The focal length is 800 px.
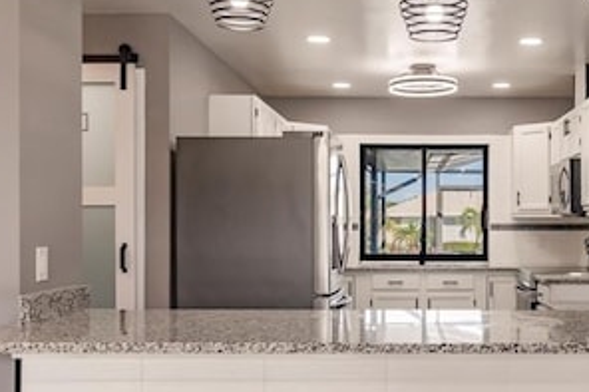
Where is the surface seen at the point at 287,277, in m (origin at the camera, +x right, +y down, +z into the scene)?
(-0.03, 0.43, 4.26)

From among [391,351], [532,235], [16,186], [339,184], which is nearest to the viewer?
[391,351]

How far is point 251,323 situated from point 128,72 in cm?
206

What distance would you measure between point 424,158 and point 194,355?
4837mm

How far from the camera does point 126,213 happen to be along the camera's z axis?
4.34 m

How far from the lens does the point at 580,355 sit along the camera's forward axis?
2.40 metres

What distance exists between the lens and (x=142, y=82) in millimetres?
4361

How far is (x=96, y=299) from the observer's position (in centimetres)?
437

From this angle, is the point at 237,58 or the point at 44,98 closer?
the point at 44,98

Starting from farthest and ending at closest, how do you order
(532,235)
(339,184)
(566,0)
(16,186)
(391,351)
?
1. (532,235)
2. (339,184)
3. (566,0)
4. (16,186)
5. (391,351)

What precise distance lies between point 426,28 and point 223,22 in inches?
27.0

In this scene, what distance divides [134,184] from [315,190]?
93 cm

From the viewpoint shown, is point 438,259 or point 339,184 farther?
point 438,259

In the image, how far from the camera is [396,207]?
23.5ft

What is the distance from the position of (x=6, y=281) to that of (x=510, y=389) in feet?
5.57

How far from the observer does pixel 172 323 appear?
280 cm

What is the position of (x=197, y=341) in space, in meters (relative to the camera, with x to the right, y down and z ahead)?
(-0.28, 0.43, 2.39)

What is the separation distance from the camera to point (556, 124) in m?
5.84

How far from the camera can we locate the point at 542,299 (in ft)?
16.9

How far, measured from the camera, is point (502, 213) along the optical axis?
6855mm

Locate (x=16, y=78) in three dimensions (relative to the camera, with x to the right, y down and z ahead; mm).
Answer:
(-908, -386, 2882)

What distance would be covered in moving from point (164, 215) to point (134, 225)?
16cm

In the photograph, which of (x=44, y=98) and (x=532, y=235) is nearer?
(x=44, y=98)
